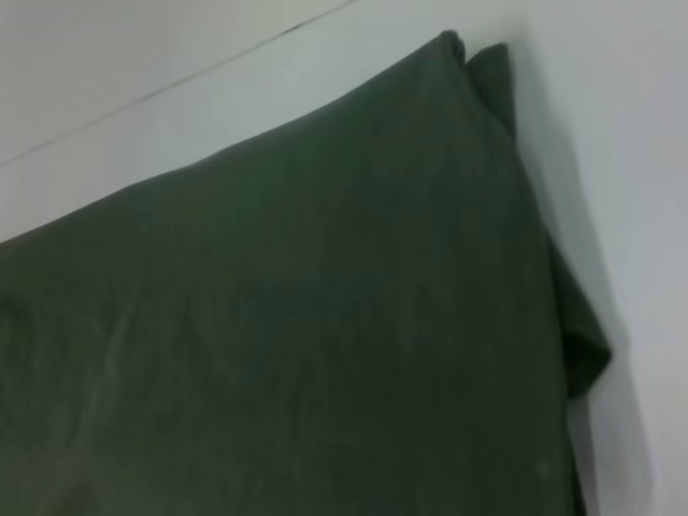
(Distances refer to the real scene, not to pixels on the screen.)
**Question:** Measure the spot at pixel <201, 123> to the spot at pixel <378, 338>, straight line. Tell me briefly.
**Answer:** Roughly 229 mm.

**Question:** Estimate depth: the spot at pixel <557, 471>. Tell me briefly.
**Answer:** Depth: 237 mm.

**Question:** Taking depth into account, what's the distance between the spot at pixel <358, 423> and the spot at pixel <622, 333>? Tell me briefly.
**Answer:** It's about 115 mm.

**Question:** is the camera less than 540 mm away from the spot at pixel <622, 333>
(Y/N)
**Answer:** Y

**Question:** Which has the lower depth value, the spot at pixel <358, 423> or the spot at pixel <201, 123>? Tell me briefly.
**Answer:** It's the spot at pixel <358, 423>.

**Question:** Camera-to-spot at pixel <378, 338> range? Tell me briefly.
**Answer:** Roughly 296 mm from the viewpoint.

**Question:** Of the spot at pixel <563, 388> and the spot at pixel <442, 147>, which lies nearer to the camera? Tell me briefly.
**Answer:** The spot at pixel <563, 388>, it seems.

